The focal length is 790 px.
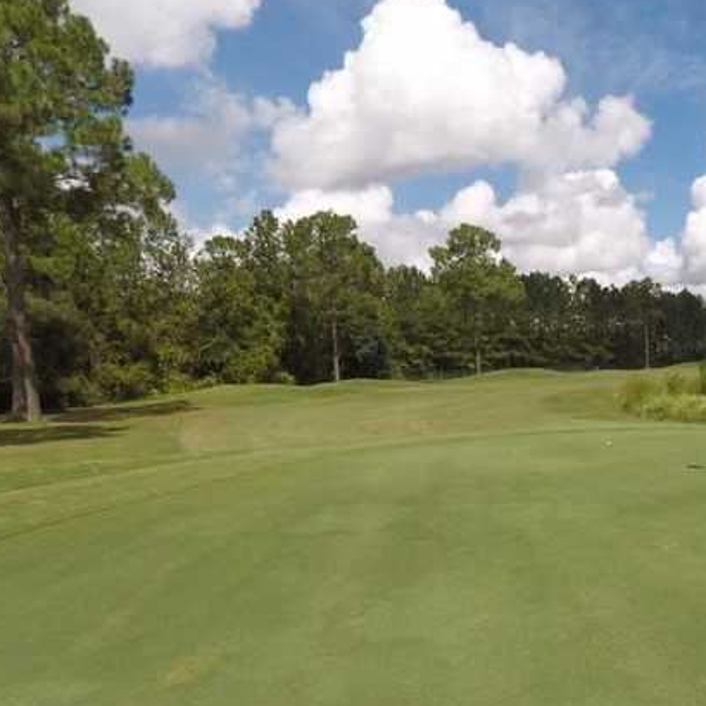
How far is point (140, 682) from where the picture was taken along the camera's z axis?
517cm

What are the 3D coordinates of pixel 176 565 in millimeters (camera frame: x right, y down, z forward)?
(-1757, 2136, 7927)

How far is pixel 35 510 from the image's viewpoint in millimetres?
11647

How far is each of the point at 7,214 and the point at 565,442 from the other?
73.5ft

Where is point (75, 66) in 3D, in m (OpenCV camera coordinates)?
(-9.15, -9.43, 28.07)

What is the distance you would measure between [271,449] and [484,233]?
207 ft

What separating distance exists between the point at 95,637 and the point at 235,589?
1.26m

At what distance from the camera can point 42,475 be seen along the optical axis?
1490 centimetres

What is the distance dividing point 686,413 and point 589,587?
1921 cm

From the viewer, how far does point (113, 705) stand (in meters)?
4.89

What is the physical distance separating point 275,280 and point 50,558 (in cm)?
6259

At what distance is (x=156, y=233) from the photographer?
198ft

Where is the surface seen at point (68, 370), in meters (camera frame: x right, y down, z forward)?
(-14.86, 1.02, 42.92)

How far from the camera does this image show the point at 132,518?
10443 mm

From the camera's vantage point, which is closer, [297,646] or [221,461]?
[297,646]

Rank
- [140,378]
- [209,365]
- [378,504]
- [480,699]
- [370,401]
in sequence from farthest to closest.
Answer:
1. [209,365]
2. [140,378]
3. [370,401]
4. [378,504]
5. [480,699]

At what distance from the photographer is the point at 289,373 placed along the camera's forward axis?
68.7m

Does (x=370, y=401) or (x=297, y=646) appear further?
(x=370, y=401)

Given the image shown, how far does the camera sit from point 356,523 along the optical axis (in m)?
9.02

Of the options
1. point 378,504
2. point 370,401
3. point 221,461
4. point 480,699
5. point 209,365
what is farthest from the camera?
point 209,365

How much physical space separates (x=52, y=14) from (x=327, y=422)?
16.9m

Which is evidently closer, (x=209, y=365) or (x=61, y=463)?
(x=61, y=463)

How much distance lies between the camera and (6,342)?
38.0 metres
